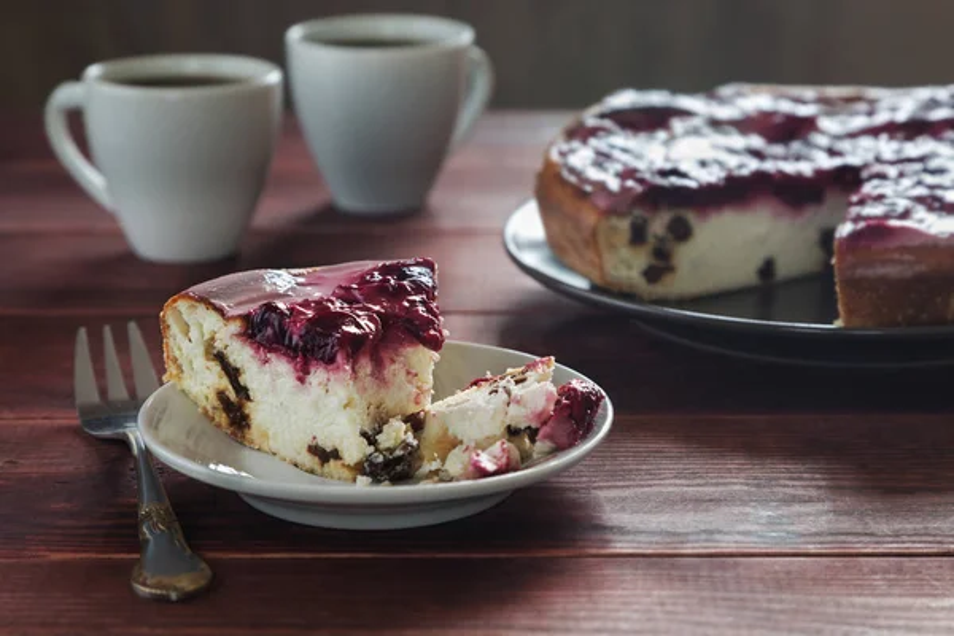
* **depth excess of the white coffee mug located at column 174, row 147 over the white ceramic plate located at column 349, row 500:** 12 inches
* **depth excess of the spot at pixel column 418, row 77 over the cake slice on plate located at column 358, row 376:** 14 inches
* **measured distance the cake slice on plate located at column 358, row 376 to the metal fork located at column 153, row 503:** 3 inches
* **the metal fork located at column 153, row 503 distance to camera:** 25 inches
